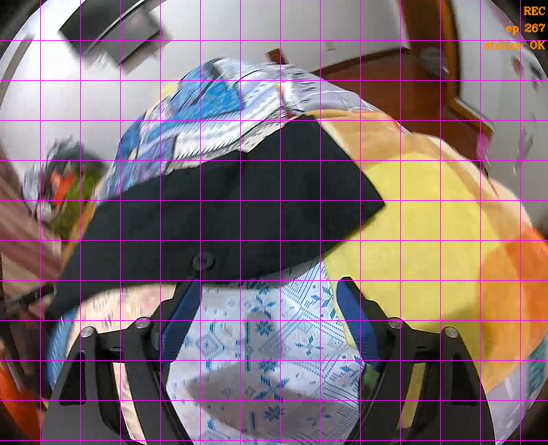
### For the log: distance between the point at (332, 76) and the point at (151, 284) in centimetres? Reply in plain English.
Somewhere around 187.4 cm.

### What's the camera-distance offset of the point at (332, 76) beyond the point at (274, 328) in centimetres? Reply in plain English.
120.5 cm farther.

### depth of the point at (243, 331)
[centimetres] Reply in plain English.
15.3 cm or so.

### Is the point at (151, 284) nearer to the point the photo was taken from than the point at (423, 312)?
no

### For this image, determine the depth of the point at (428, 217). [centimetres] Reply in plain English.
The point at (428, 217) sits about 12.1 cm away.

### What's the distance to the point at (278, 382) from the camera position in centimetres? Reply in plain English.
It's about 11.8 cm away.

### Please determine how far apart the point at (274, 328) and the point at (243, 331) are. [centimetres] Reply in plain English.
approx 2.5 cm

